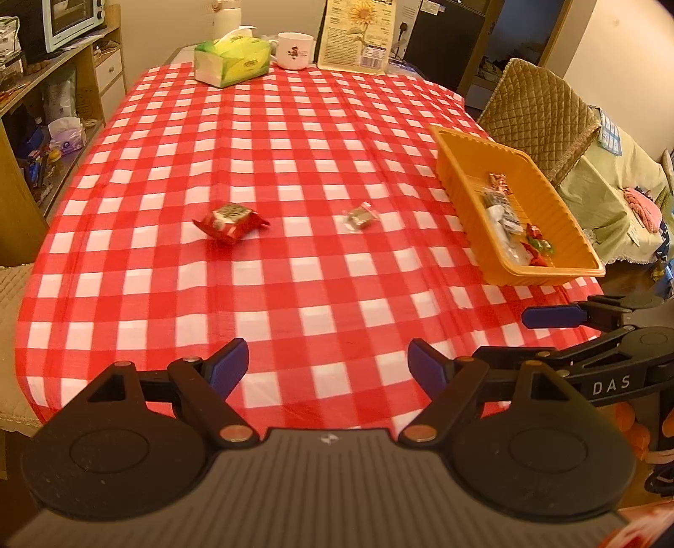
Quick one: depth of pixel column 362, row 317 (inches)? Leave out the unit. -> 11.2
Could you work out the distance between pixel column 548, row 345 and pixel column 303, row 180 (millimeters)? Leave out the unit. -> 370
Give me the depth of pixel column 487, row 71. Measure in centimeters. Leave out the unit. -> 267.3
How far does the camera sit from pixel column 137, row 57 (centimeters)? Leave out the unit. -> 101.4
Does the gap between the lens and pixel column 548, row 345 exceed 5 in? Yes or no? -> yes
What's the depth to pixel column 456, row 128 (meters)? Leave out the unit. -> 0.601
